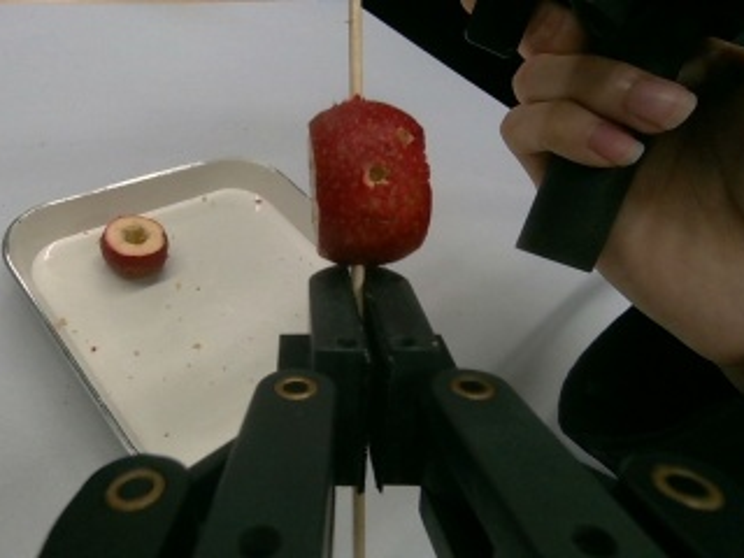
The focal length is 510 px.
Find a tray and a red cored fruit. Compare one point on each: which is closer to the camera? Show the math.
Tray: pixel (166, 338), depth ≈ 21.5 cm
Red cored fruit: pixel (368, 163), depth ≈ 8.7 cm
Compare the depths: 8.7 < 21.5
Closer: red cored fruit
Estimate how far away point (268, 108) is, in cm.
37.8
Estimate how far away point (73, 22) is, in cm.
38.7
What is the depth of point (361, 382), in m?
0.079
